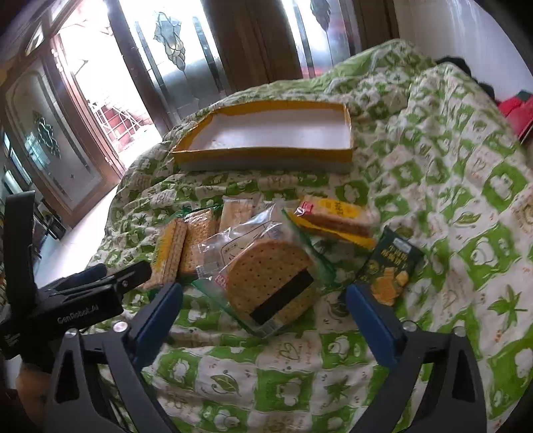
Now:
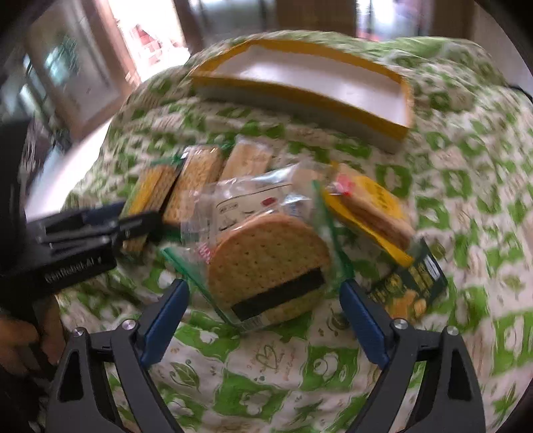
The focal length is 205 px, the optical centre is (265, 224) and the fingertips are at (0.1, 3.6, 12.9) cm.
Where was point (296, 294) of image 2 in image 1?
[295, 294]
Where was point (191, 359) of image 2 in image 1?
[227, 369]
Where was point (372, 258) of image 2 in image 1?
[350, 256]
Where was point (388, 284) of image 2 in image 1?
[368, 269]
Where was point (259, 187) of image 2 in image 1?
[249, 228]
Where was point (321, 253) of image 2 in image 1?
[303, 258]
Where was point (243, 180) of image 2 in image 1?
[236, 227]
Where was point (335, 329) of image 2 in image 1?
[338, 317]
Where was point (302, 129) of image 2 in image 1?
[271, 179]
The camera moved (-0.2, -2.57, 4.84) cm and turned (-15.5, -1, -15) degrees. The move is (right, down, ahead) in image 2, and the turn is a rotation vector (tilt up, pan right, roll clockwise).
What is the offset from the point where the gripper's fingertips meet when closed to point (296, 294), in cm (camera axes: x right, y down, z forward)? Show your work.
In image 1: (295, 294)
Lens distortion: small
Corrected for the turn = (295, 294) rotated by (15.5, 1, 15) degrees = (286, 242)
Disparity in y = 242 − 294 = -52 px
Pixels from centre = 242 − 224 = 18 px
Depth = (focal length × move down − pixels from centre × move ahead) ÷ disparity = (205 × (-2.57) − 18 × 4.84) ÷ (-52) = (-526.85 − 87.12) ÷ (-52) = -613.97 ÷ (-52) = 11.8 cm
Right of the camera ≈ 1.9 cm
Down from the camera ≈ 4.3 cm
From the fingertips = (right, down, depth) − fingertips = (1.9, 4.3, 11.8) − (0.1, 3.6, 12.9) = (1.8, 0.7, -1.1) cm
Would closing now pinch that exact spot? yes
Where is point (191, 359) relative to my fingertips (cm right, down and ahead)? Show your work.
In image 1: (227, 369)
Lens distortion: noticeable, but triangulation still works here
Corrected for the turn = (227, 369) rotated by (15.5, 1, 15) degrees = (210, 286)
Disparity in y = 286 − 359 = -73 px
Pixels from centre = 286 − 224 = 62 px
Depth = (focal length × move down − pixels from centre × move ahead) ÷ disparity = (205 × (-2.57) − 62 × 4.84) ÷ (-73) = (-526.85 − 300.08) ÷ (-73) = -826.93 ÷ (-73) = 11.3 cm
Right of the camera ≈ -5.2 cm
Down from the camera ≈ 9.5 cm
From the fingertips = (right, down, depth) − fingertips = (-5.2, 9.5, 11.3) − (0.1, 3.6, 12.9) = (-5.3, 5.9, -1.6) cm
Would closing now pinch that exact spot? no
